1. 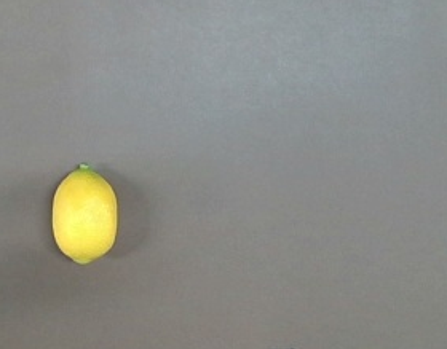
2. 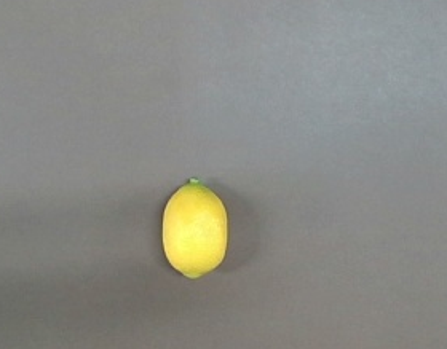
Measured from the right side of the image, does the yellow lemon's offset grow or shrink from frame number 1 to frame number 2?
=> Shrink
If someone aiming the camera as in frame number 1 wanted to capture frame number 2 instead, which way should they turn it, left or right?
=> Left
